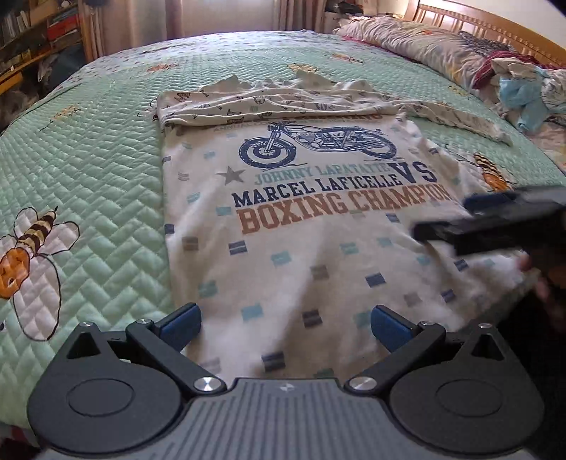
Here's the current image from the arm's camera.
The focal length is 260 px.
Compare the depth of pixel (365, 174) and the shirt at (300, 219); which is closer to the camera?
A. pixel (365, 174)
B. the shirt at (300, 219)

B. the shirt at (300, 219)

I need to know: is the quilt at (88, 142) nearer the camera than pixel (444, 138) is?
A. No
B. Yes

B. Yes

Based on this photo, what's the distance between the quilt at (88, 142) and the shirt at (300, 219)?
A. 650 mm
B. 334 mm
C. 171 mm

B. 334 mm

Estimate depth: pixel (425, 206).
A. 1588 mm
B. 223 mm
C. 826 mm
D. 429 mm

B. 223 mm

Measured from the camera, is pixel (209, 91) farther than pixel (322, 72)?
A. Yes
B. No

B. No

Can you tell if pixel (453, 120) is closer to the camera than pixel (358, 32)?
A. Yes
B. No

A. Yes

